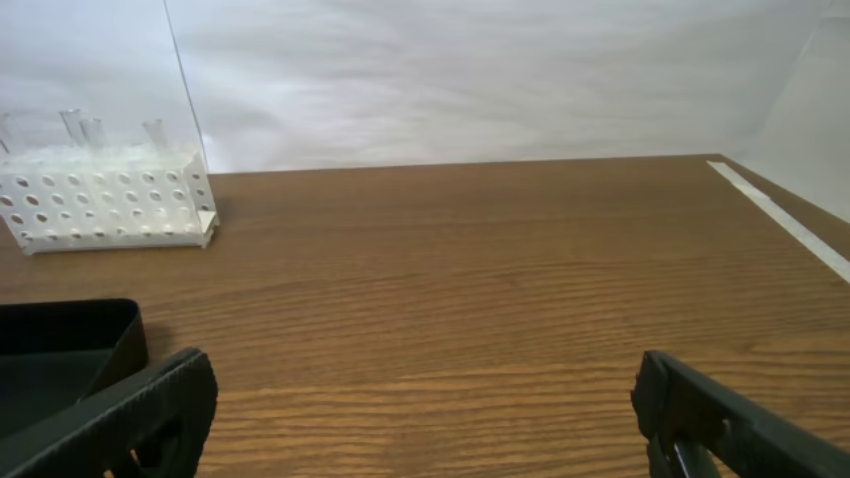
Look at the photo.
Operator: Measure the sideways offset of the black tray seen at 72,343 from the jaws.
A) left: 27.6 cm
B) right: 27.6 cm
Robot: A) left: 27.6 cm
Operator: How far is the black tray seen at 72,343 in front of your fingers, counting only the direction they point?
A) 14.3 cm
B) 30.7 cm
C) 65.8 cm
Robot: A) 14.3 cm
